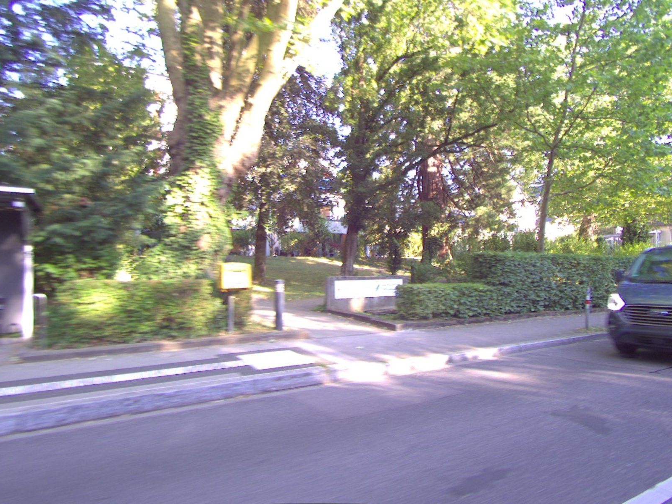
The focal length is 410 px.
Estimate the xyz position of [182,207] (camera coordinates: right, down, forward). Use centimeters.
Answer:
(-314, -88, 836)

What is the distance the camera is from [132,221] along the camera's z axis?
7799 millimetres

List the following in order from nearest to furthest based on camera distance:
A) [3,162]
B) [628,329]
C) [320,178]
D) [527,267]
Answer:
[3,162]
[628,329]
[527,267]
[320,178]

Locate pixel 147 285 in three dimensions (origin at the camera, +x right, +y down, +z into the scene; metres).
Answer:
(-3.19, 0.55, 6.88)

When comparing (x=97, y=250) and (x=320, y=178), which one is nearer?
(x=97, y=250)

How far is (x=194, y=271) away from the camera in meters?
8.33

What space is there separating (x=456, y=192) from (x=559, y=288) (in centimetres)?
1948

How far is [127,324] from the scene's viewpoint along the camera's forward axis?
6710 millimetres

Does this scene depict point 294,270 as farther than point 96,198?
Yes

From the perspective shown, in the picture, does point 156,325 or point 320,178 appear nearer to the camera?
point 156,325

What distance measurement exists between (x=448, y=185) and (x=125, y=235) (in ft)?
87.1

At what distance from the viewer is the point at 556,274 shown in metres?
12.4

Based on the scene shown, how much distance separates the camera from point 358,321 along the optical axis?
9.80 metres

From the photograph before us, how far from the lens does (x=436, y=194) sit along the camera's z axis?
28924 mm

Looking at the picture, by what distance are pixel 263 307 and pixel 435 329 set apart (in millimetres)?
5301

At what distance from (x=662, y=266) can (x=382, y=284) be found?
6782 mm

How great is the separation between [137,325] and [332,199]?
1225 centimetres

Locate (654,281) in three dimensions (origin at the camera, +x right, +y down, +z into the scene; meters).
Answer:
(5.68, 0.51, 7.60)

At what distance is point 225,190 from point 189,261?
1645 mm

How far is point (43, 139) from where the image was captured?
6.79 metres

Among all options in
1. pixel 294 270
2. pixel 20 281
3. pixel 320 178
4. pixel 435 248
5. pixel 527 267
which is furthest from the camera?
pixel 435 248

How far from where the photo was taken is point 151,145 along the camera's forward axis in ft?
29.9

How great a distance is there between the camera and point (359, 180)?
17.9 meters
